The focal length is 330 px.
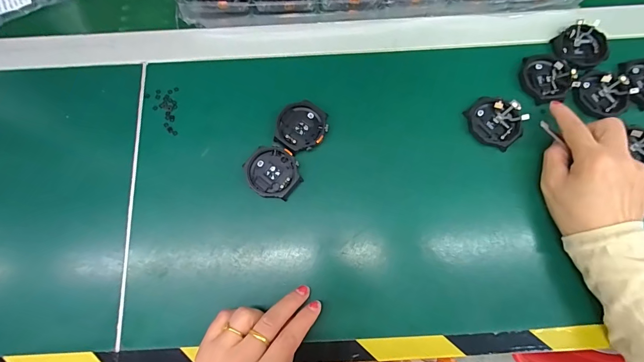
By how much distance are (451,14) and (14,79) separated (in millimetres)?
484

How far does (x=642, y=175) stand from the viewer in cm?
26.4

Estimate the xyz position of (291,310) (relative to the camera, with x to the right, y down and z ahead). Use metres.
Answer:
(-0.026, 0.107, 0.270)

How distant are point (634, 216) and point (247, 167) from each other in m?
0.334

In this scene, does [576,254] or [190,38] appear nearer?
[576,254]

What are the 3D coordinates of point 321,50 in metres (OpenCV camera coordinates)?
(-0.001, -0.144, 0.357)

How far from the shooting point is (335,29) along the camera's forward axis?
0.361 meters

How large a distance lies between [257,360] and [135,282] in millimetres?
139

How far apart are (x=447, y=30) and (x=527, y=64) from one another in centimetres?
9.0

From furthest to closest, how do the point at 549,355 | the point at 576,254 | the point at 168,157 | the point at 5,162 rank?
the point at 549,355
the point at 5,162
the point at 168,157
the point at 576,254

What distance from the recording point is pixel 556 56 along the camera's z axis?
0.339 m

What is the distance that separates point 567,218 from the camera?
11.10 inches

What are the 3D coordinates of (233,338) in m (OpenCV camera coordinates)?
(-0.069, 0.121, 0.252)

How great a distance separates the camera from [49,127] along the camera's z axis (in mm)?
444

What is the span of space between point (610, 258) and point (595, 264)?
1.2 cm

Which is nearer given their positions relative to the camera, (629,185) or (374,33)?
(629,185)

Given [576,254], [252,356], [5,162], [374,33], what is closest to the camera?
[252,356]

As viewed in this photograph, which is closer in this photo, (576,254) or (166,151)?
(576,254)

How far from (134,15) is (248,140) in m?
0.237

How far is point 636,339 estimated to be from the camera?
0.251 m

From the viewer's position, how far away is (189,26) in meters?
0.365

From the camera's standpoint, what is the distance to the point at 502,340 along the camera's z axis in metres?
0.283

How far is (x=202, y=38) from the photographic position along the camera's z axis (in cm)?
36.2
